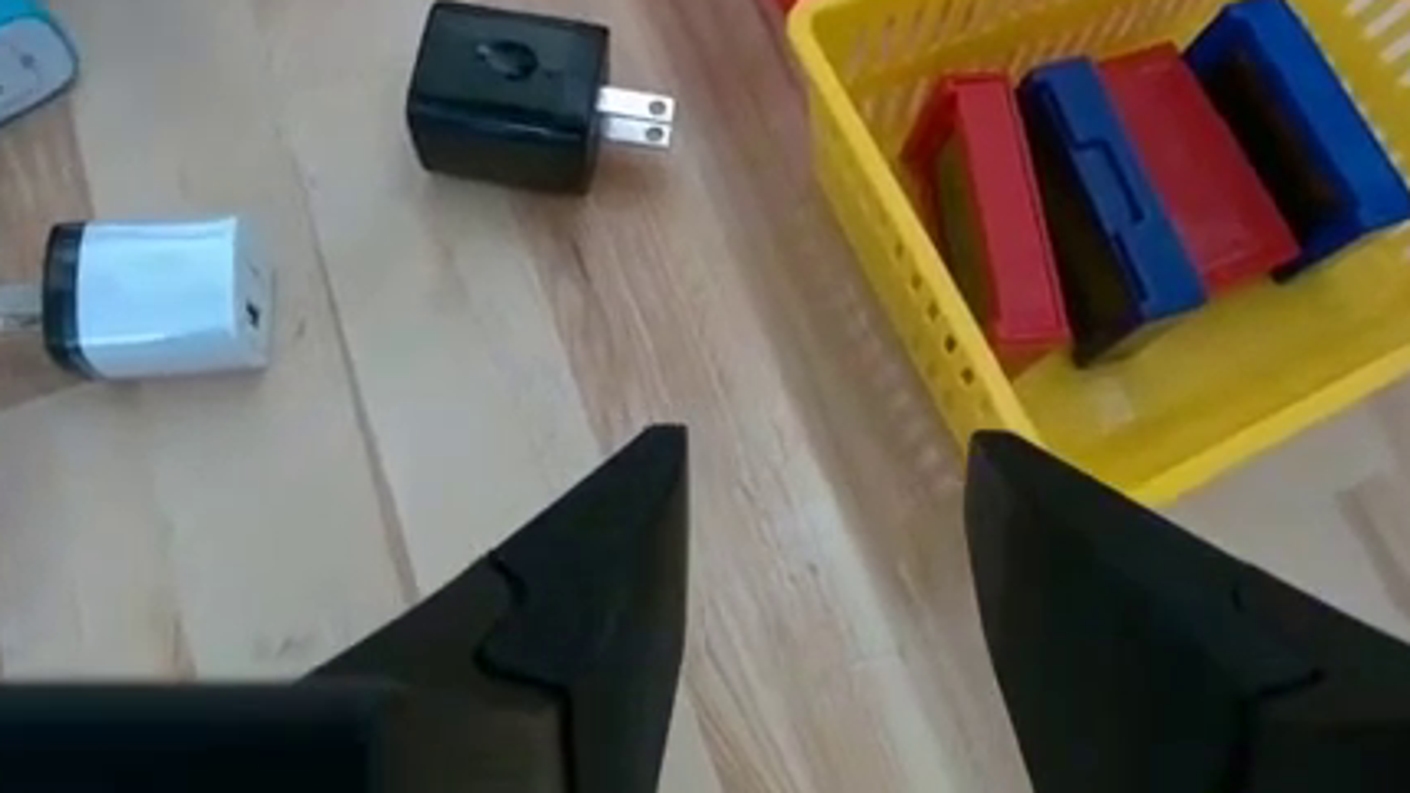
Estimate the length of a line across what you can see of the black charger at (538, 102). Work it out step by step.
Physical span ~ 5.5 cm
Edges: (412, 83), (671, 122)
Span in the image = sqrt((671 - 412)**2 + (122 - 83)**2) = 262 px
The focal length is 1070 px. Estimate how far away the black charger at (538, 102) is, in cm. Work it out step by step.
Distance from the camera = focal length * physical span / span in the image = 1070 * 5.5 / 262 = 22.5 cm
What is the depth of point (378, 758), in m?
0.04
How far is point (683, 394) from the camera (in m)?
0.23
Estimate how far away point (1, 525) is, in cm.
20.7
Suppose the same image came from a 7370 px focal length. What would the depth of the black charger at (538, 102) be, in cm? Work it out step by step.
Distance from the camera = focal length * physical span / span in the image = 7370 * 5.5 / 262 = 154.7 cm
